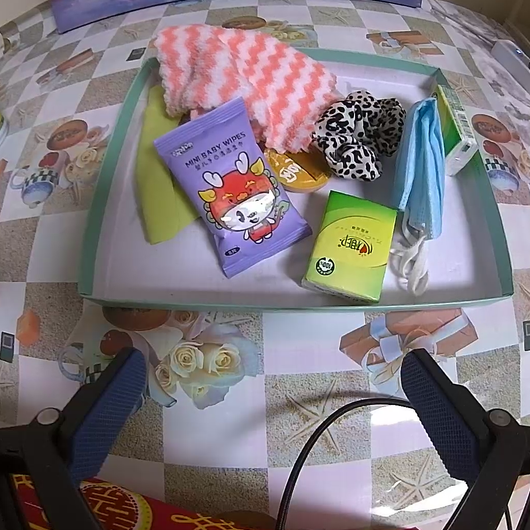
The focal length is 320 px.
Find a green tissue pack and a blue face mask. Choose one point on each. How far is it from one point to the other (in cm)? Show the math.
Green tissue pack: at (352, 246), depth ≈ 18.7 cm
Blue face mask: at (422, 162), depth ≈ 17.8 cm
Difference in the image plane ≈ 7.1 cm
Depth difference = 18.7 − 17.8 = 0.9 cm
Total distance = √(difference in the image plane² + depth difference²) = √(7.1² + 0.9²) = 7.2 cm
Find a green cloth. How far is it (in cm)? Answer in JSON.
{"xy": [156, 189], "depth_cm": 20.4}
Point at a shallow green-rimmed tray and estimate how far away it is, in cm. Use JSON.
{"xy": [111, 152], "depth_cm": 21.8}
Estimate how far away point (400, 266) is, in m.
0.205
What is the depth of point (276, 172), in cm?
21.4
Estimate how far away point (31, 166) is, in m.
0.249
